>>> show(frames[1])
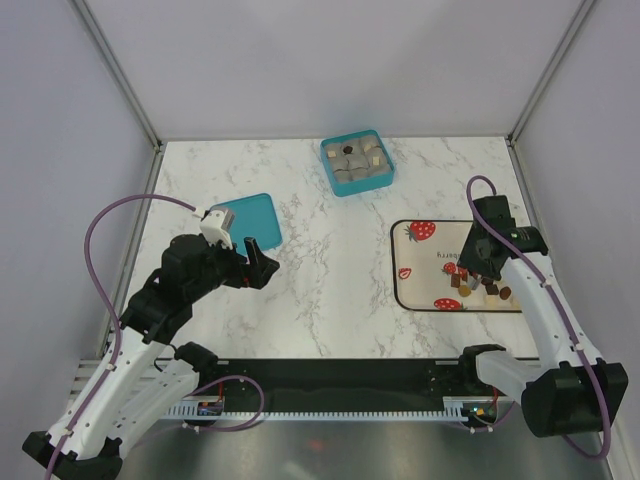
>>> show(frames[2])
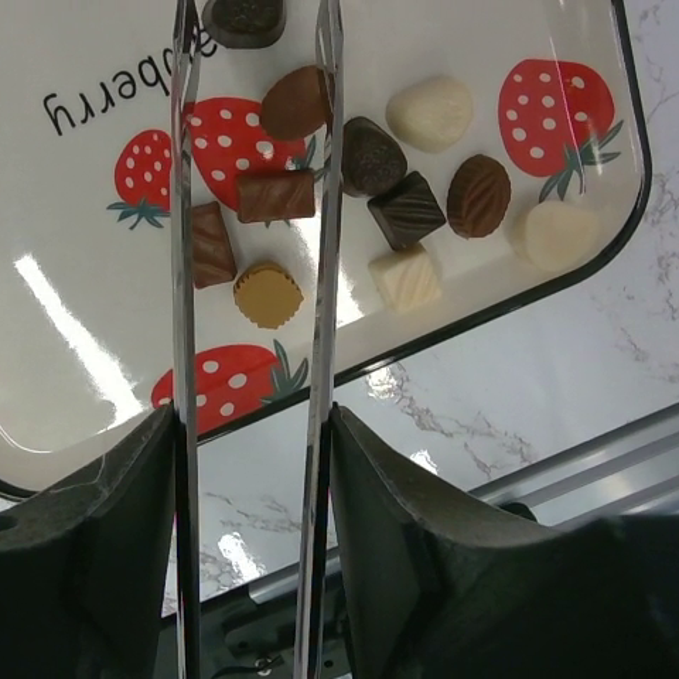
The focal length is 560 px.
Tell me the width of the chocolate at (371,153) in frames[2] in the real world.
2.6 cm.

